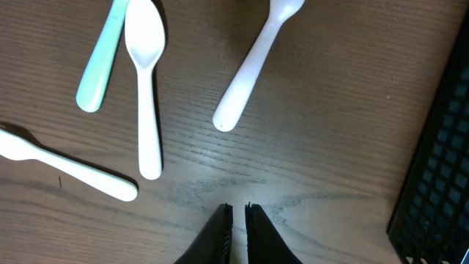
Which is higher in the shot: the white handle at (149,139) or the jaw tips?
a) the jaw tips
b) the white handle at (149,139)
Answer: b) the white handle at (149,139)
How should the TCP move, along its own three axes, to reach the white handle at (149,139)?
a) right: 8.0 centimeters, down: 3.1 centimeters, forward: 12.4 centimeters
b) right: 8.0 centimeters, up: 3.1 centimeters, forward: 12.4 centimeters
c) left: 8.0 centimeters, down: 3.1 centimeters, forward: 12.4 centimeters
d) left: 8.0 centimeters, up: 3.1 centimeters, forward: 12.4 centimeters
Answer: c) left: 8.0 centimeters, down: 3.1 centimeters, forward: 12.4 centimeters
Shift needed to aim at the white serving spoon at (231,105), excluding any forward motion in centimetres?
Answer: left: 0.3 centimeters, up: 0.1 centimeters
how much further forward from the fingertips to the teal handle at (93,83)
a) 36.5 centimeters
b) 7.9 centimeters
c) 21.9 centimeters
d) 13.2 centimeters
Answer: d) 13.2 centimeters
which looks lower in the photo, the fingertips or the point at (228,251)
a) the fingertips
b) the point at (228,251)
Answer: b) the point at (228,251)
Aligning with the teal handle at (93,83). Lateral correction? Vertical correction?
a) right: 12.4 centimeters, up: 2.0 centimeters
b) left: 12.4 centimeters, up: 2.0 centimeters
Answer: b) left: 12.4 centimeters, up: 2.0 centimeters
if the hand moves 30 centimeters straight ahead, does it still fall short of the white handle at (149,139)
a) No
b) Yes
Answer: a) No
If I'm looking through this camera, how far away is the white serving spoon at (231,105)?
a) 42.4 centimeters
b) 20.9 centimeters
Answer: b) 20.9 centimeters
